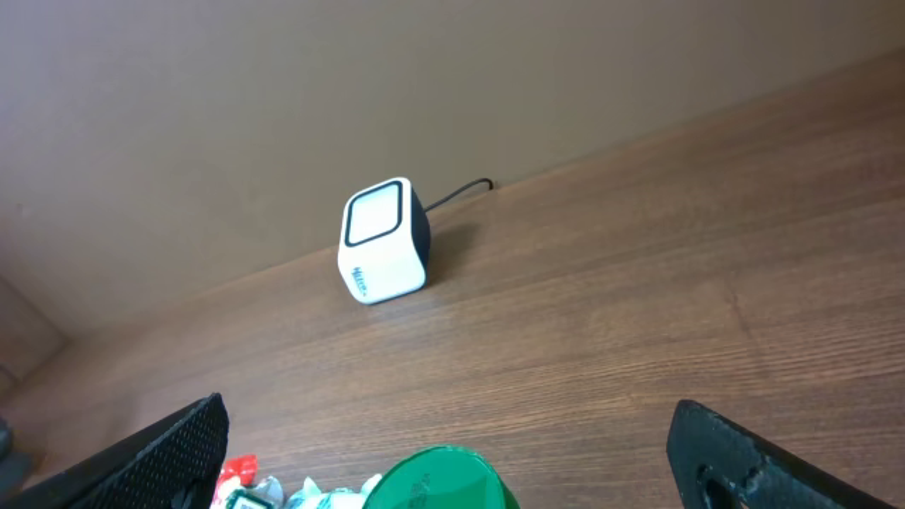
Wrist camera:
Tell me the up/down offset of the green lid relative to the end effector's line of sight in the wrist image. Use a full sentence.
In the gripper frame, the vertical correction needed to align with the green lid is 91 millimetres down.

What's the remaining forward stroke to the green lid? Use a full sentence.
For the fingertips to be even with the green lid, the arm must advance 60 millimetres.

